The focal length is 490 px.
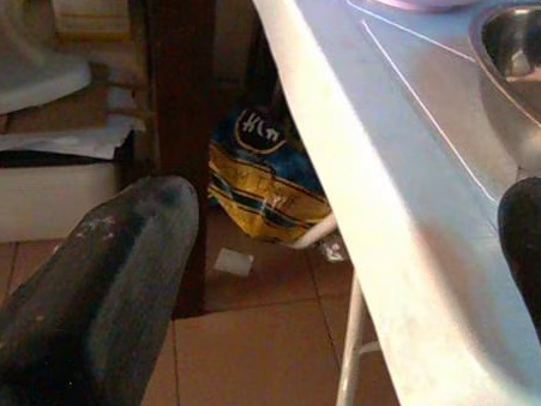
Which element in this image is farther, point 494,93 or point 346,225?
point 346,225

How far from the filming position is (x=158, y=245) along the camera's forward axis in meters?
0.083

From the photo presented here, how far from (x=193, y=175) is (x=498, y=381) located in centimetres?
54.5

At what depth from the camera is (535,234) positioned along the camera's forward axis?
0.269 feet

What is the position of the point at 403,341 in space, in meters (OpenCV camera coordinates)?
(0.043, 0.045, 0.157)

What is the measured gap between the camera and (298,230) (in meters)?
0.842

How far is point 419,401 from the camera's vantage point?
14.9 cm

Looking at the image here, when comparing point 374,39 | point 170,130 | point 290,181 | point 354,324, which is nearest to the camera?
point 374,39

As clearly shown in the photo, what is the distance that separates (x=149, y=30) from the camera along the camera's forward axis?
1.557 feet

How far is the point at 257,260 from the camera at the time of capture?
97.5 centimetres

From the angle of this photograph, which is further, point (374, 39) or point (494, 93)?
point (374, 39)

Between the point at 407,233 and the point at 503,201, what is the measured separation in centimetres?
5.5

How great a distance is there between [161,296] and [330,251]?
0.758 metres

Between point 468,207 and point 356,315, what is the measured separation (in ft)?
1.940

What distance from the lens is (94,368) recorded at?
64 millimetres

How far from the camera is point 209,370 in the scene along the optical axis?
2.747 feet

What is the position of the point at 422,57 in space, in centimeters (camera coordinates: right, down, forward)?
(7.2, -6.9, 22.2)

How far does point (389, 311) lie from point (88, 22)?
2.984 feet

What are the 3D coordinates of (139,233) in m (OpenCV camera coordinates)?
(-0.019, 0.004, 0.076)

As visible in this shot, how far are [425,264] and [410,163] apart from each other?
41 mm

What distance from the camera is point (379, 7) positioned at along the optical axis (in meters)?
0.255

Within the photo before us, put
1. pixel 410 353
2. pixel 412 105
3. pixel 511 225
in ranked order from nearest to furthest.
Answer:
pixel 511 225 → pixel 410 353 → pixel 412 105
